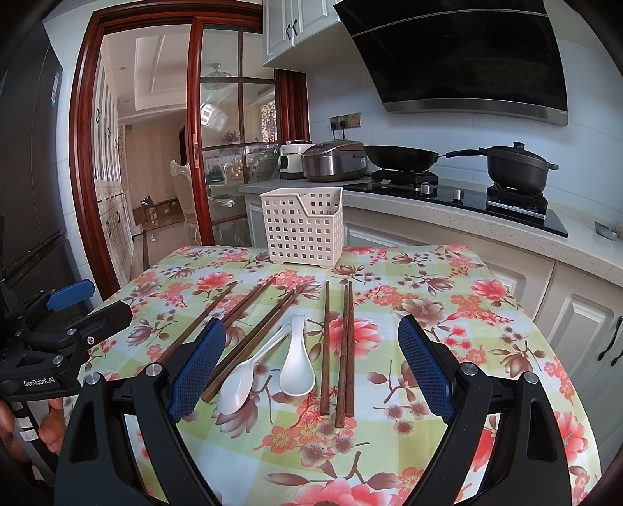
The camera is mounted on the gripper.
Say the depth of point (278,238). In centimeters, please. 47.4 centimeters
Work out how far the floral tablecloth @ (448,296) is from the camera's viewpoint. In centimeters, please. 34.3 centimeters
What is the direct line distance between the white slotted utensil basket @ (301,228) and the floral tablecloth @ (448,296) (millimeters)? 289 millimeters
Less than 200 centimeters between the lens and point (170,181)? No
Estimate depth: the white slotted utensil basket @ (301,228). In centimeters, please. 44.8 centimeters
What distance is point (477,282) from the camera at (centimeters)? 37.0 centimeters
